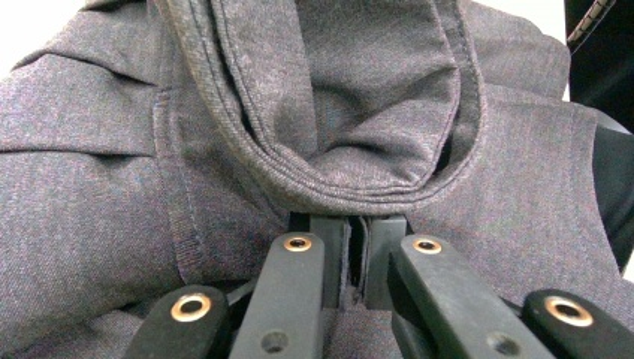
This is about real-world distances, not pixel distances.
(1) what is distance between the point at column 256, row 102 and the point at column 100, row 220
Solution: 7.3 cm
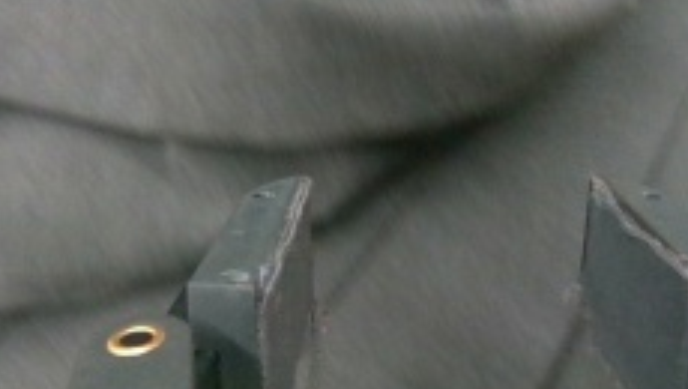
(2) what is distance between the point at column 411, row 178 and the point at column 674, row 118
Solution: 7.8 cm
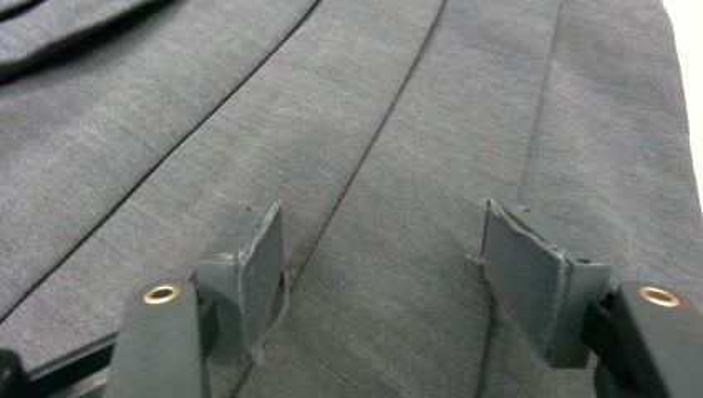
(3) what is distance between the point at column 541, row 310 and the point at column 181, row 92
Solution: 14.6 cm
